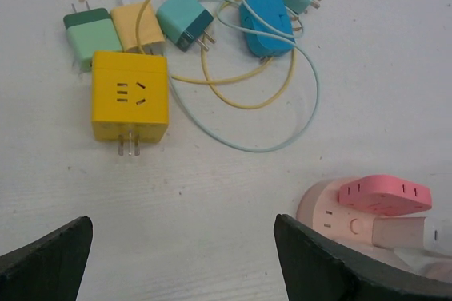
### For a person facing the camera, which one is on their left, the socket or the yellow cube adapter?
the socket

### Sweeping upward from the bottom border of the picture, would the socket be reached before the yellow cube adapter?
yes

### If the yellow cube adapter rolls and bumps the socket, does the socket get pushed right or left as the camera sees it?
right

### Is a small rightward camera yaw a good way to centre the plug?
yes

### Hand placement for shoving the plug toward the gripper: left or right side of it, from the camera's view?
right

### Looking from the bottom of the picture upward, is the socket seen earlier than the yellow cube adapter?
yes

